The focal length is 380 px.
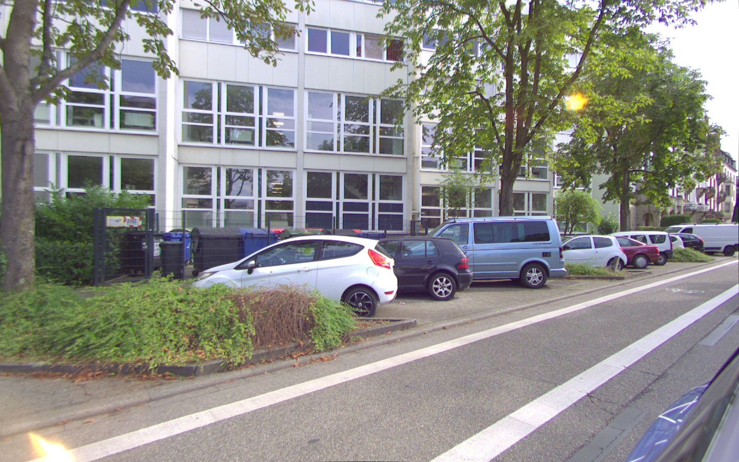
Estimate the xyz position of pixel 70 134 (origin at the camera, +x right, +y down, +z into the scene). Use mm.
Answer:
(-11092, -3332, 14413)

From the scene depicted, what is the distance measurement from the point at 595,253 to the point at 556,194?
744 inches

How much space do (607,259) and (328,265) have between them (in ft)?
42.7

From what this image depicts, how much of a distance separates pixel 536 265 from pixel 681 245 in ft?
57.5

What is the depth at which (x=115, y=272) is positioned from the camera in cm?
1220

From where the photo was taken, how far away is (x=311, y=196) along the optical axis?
18231 millimetres

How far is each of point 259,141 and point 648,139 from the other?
2213 cm

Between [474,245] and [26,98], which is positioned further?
[474,245]

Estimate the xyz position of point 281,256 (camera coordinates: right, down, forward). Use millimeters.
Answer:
(-1751, 608, 8040)

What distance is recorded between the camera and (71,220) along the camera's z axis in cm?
965

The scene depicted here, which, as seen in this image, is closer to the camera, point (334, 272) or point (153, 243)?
point (334, 272)

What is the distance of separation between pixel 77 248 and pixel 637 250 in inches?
800

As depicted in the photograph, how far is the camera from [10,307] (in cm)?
499

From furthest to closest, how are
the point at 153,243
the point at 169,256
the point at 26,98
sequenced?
1. the point at 153,243
2. the point at 169,256
3. the point at 26,98

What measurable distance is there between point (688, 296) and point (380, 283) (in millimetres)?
7720

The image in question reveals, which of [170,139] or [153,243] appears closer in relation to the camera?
[153,243]

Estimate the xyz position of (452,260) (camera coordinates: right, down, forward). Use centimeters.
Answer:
(199, 74, 866)

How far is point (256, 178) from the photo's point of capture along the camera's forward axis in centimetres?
1761

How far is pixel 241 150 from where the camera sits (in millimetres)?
17423

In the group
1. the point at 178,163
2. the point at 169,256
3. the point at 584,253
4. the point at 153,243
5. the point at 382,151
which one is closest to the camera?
the point at 169,256

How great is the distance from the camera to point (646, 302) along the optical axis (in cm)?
822

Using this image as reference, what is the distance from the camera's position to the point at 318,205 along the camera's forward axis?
18330mm

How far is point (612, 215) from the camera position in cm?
3733
